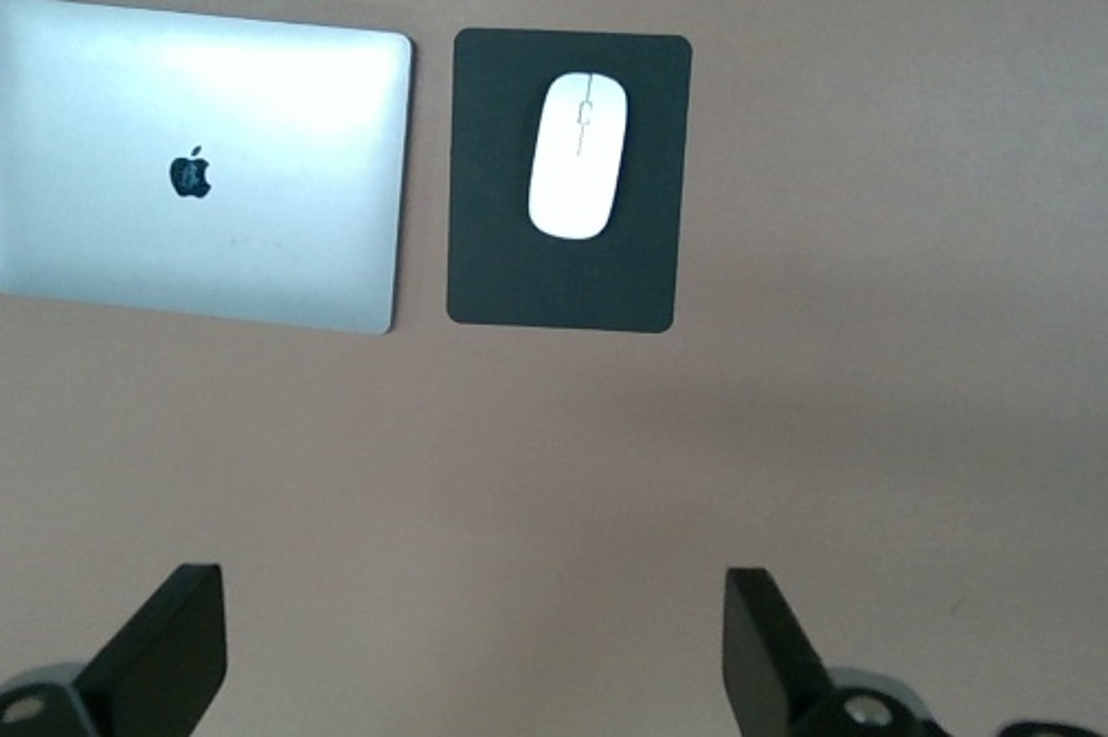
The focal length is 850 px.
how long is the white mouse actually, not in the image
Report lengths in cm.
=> 11.4
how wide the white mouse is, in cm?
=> 5.7
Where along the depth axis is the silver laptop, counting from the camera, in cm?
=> 60.2
